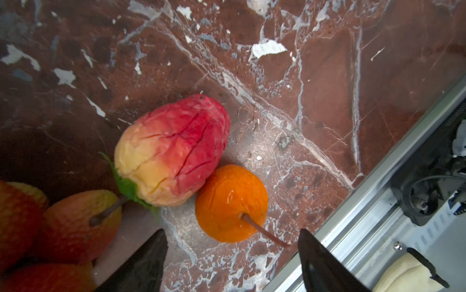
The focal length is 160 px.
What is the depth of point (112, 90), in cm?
10.5
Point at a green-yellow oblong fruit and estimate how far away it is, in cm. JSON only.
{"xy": [70, 242], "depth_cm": 8.0}
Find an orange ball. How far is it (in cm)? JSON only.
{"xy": [232, 195], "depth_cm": 9.7}
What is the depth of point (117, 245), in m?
0.120
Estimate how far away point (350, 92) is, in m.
0.146
